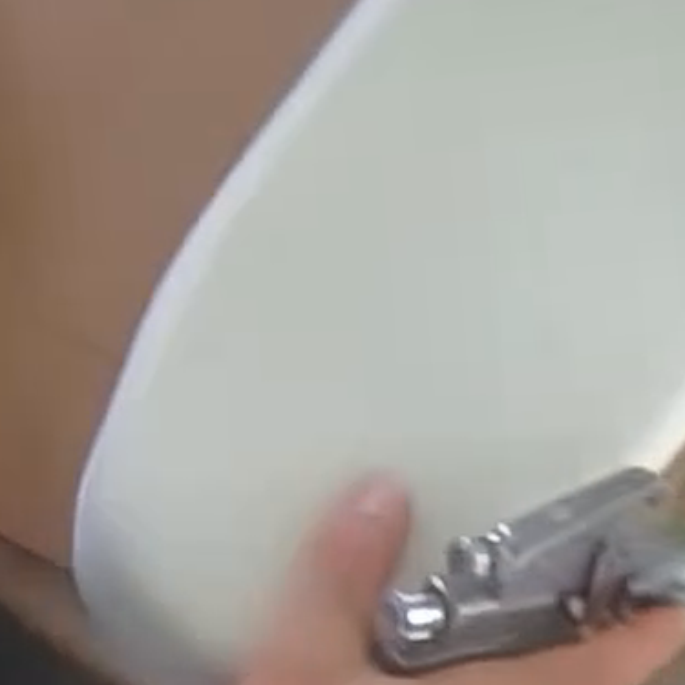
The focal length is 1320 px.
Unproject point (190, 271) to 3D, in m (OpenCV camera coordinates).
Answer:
(-0.051, -0.024, 0.444)

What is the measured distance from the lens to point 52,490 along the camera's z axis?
0.840 metres

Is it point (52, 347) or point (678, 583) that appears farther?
point (52, 347)

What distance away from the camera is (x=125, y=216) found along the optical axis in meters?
0.796

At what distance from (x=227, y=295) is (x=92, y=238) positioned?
0.374 metres

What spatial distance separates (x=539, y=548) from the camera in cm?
38.8

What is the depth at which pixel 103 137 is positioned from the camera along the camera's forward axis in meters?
0.789

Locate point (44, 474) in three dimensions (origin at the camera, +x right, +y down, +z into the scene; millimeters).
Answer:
(-191, 84, 832)

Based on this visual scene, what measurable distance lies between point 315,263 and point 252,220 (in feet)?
0.084

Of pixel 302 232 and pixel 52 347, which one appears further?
pixel 52 347

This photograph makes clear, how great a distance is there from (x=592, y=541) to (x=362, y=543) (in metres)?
0.068

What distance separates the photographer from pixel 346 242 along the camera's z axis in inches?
17.45

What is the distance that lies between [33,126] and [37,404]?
172 millimetres

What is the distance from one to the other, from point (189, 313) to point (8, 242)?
15.19 inches

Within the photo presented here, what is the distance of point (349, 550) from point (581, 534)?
0.070 m

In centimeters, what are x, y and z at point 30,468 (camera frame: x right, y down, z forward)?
(-20.0, 8.1, 83.1)

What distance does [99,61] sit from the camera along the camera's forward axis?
2.582ft

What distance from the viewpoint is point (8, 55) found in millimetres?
785

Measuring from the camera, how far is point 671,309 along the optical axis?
0.437 m

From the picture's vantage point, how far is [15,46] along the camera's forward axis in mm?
785
